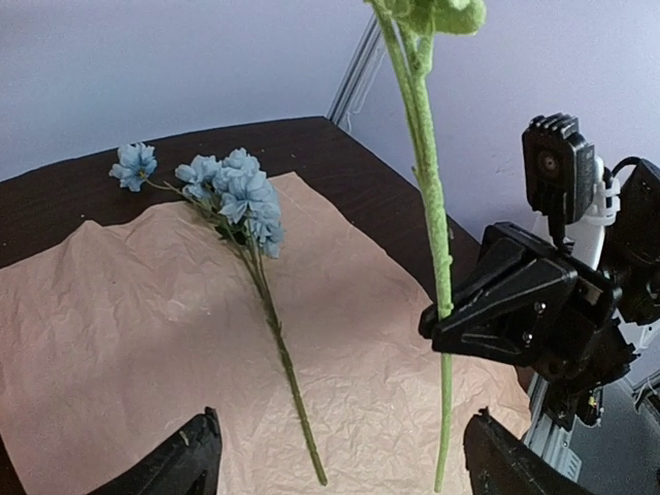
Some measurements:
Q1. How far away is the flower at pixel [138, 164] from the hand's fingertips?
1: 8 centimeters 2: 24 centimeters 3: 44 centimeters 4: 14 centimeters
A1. 3

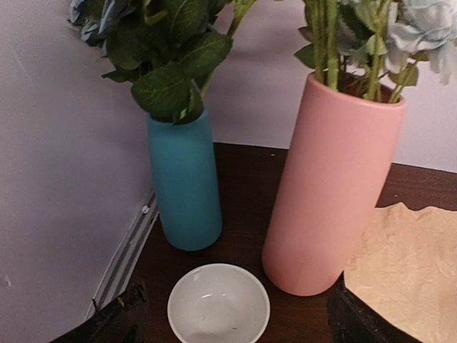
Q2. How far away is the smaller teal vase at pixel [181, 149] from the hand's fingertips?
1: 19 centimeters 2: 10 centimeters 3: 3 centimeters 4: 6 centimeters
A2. 1

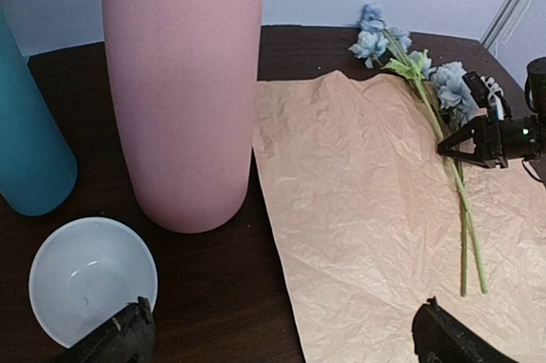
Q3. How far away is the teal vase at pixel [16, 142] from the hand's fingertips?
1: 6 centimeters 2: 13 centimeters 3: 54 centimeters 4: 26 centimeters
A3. 4

